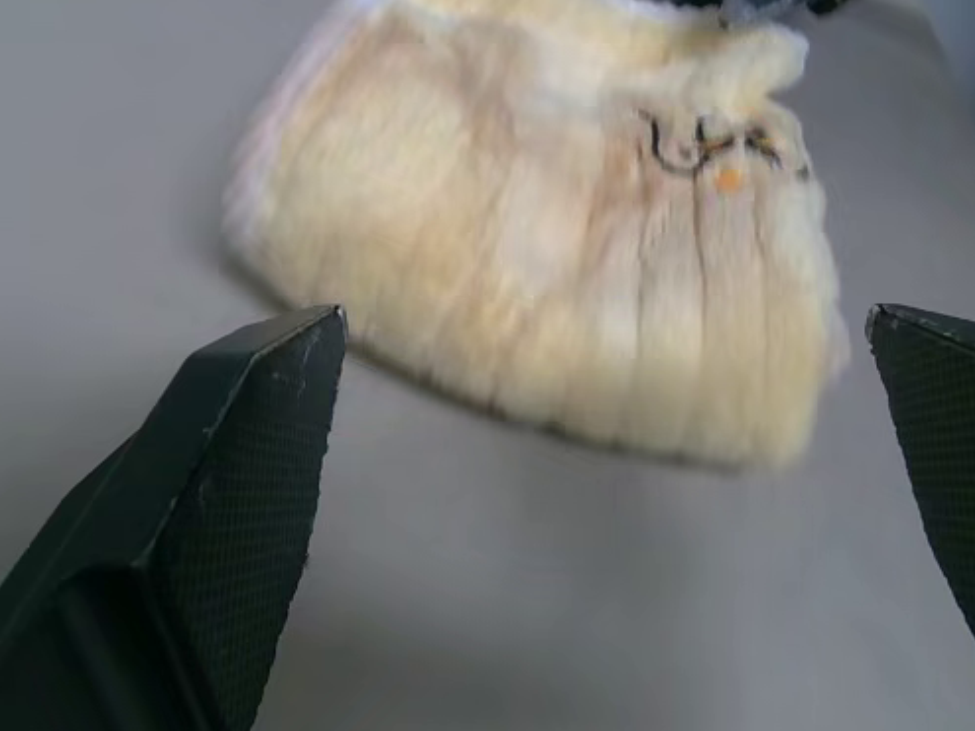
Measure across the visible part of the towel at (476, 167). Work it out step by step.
Physical size ≈ 12.7 cm
Endpoints: (268, 98), (836, 286)
Size in pixels = √((836 − 268)² + (286 − 98)²) = 598 px
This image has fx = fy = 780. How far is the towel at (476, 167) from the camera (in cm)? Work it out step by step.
Depth = focal length × physical size ÷ size in pixels = 780 × 12.7 ÷ 598 = 16.6 cm
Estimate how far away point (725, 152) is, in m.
0.191
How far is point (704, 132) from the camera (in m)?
0.197
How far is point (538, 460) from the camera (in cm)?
14.6
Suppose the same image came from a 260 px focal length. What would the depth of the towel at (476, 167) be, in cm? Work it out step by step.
Depth = focal length × physical size ÷ size in pixels = 260 × 12.7 ÷ 598 = 5.5 cm
